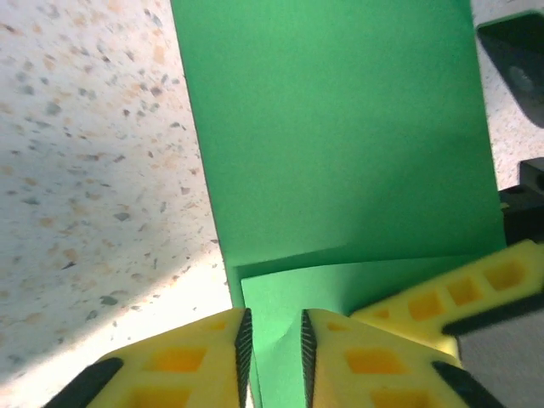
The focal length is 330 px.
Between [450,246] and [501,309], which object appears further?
[450,246]

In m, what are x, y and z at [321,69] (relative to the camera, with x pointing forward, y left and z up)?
(0.123, -0.019, 0.050)

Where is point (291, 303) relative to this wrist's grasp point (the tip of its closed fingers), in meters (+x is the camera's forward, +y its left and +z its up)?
(0.036, -0.007, -0.005)

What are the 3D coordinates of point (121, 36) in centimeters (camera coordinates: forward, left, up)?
(9.8, 4.5, 5.0)

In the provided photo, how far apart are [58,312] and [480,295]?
0.121m

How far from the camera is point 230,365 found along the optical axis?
0.202ft

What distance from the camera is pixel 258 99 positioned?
12.2cm

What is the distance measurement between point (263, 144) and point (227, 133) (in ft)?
0.048

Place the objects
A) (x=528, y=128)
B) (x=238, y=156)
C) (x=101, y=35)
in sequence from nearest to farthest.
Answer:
1. (x=101, y=35)
2. (x=238, y=156)
3. (x=528, y=128)

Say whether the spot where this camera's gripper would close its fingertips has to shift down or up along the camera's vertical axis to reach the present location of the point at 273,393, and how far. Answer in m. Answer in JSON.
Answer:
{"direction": "down", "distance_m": 0.044}

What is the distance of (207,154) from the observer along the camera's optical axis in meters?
0.115

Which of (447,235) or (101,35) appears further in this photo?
(447,235)

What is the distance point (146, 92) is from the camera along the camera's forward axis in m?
0.103

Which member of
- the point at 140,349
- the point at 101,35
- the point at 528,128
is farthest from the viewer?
the point at 528,128

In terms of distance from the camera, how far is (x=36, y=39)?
3.43 inches

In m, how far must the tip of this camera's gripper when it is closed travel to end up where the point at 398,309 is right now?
0.041

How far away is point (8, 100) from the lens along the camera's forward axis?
3.35 inches

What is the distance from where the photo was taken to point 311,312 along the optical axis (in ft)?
0.275

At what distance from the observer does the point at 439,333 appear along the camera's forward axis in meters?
0.090

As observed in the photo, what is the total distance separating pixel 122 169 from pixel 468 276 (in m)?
0.110

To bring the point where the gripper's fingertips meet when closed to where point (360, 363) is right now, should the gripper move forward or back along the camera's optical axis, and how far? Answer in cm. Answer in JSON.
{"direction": "back", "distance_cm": 2.6}

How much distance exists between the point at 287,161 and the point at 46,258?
3.28 inches

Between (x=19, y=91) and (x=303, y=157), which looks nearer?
(x=19, y=91)

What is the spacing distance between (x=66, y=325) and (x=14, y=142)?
5.4 centimetres

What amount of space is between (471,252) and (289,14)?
0.110m

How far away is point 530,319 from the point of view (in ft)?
0.260

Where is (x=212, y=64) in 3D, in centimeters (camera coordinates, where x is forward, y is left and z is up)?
(11.3, 2.0, 4.8)
